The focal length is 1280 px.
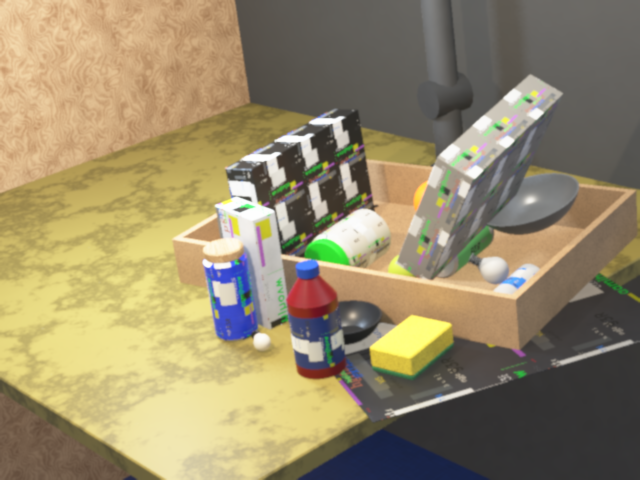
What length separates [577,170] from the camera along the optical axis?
2.239 meters

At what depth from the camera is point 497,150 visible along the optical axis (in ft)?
5.616

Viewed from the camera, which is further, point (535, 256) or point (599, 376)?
point (599, 376)

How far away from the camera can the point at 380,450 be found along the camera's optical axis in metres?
2.889

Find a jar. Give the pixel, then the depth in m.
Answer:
(352, 241), 1.915 m

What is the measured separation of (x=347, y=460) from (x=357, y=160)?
983 millimetres

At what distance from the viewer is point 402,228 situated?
2114 millimetres

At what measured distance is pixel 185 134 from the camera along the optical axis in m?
2.755

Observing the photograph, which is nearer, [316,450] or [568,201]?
[316,450]

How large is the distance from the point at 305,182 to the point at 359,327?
304 millimetres

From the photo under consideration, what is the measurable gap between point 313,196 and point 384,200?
244mm

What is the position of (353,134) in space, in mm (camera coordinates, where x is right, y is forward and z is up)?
(55, 2096, 173)

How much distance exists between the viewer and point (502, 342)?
1701 millimetres

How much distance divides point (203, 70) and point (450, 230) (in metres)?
1.229

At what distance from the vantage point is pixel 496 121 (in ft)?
5.768

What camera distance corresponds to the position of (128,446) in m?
1.589

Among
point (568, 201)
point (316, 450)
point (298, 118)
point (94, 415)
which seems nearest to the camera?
point (316, 450)

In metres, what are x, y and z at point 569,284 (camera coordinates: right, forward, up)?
(0.351, 1.794, -0.063)
